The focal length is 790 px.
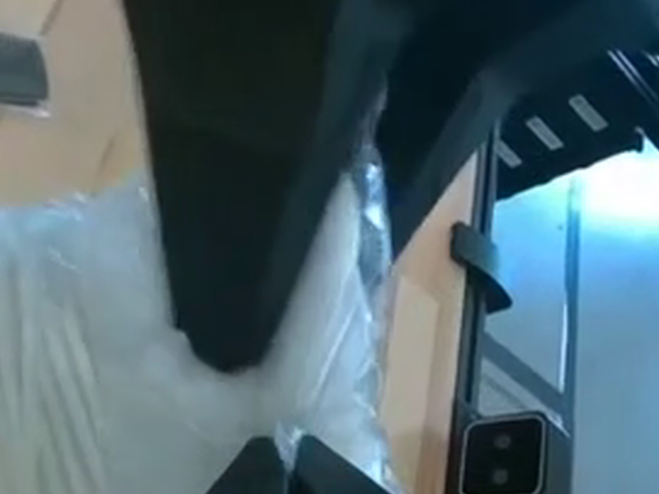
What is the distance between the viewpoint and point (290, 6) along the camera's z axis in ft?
0.309

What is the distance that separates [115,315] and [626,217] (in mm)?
2904

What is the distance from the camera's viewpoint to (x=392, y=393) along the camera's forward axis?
0.397m

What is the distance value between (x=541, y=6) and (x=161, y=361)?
0.258 feet

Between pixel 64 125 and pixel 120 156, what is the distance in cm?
2.6

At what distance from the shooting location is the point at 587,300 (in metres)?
2.448

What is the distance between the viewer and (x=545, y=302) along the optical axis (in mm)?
2279

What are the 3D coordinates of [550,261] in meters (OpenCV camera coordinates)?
(0.625, 0.048, 2.374)

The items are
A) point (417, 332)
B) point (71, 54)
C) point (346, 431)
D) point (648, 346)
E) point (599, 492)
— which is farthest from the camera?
point (648, 346)

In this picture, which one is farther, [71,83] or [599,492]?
[599,492]

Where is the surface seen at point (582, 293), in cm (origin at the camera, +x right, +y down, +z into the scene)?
(73.9, 14.4, 245.3)

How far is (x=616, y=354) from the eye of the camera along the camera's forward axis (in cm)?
246.7

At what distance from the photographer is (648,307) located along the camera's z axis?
2.721 meters

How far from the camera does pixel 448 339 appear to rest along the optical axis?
1.467ft

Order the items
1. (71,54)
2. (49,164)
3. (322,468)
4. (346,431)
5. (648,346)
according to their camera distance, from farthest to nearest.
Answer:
(648,346)
(71,54)
(49,164)
(346,431)
(322,468)

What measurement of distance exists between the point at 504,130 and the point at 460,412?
40.3 centimetres

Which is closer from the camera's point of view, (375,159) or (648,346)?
(375,159)

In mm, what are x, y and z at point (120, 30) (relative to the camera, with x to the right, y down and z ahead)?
(-92, -94, 344)

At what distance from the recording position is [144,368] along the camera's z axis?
121 mm

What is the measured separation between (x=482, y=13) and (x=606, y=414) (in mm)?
2350

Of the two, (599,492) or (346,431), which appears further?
(599,492)

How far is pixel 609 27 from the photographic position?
0.439ft

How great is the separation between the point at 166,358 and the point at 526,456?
0.301 metres
